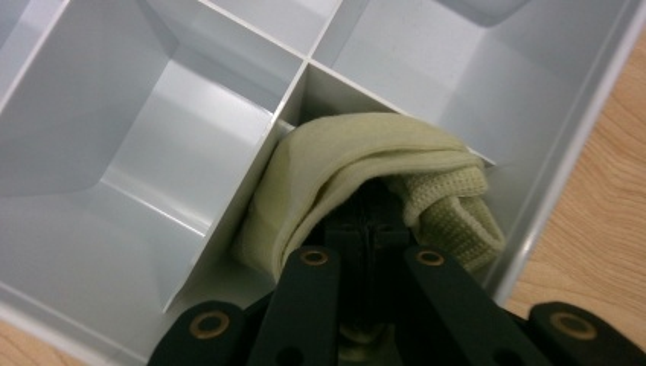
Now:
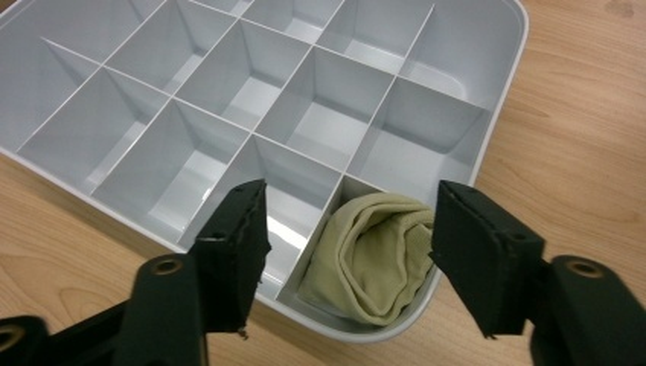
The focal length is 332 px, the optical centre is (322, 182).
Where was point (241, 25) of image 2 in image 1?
out of view
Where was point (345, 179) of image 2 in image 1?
[309, 69]
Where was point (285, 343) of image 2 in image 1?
hidden
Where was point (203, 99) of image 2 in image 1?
out of view
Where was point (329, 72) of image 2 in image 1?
out of view
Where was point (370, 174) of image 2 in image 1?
[359, 56]
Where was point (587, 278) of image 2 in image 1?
on the gripper
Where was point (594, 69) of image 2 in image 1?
out of view
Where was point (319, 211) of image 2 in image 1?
[268, 117]
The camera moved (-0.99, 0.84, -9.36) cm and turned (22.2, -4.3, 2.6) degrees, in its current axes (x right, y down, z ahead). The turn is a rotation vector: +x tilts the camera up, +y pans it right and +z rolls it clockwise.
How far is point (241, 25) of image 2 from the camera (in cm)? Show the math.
Same point in image 1: out of view, so can't triangulate
Depth ≈ 24.4 cm
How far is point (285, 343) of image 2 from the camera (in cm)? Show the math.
Same point in image 1: hidden, so can't triangulate
Depth ≈ 20.4 cm
